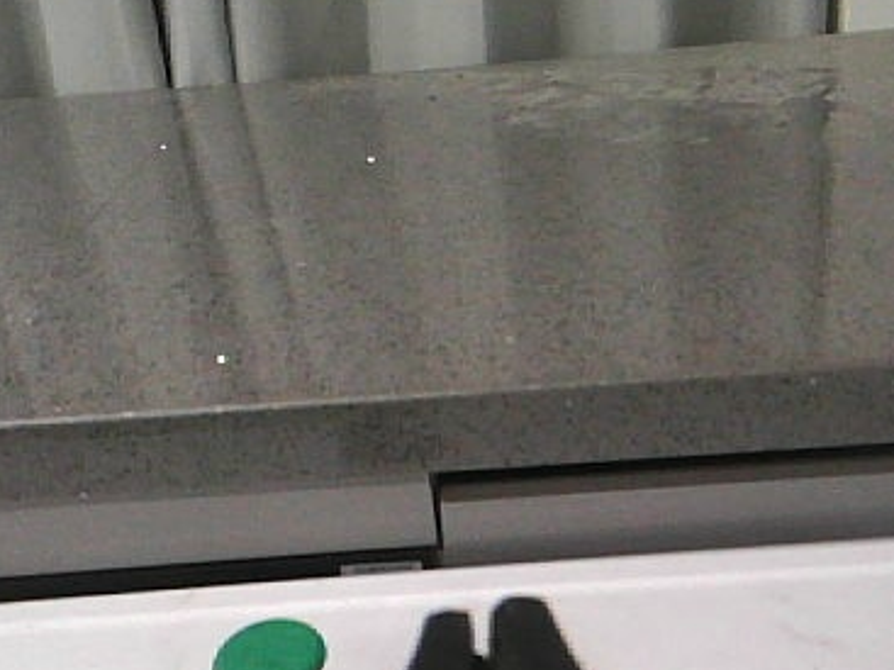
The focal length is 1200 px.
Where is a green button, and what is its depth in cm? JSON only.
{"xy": [269, 663], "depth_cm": 40.1}
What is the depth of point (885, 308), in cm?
55.6
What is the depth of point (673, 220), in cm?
68.3
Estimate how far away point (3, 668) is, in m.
0.531
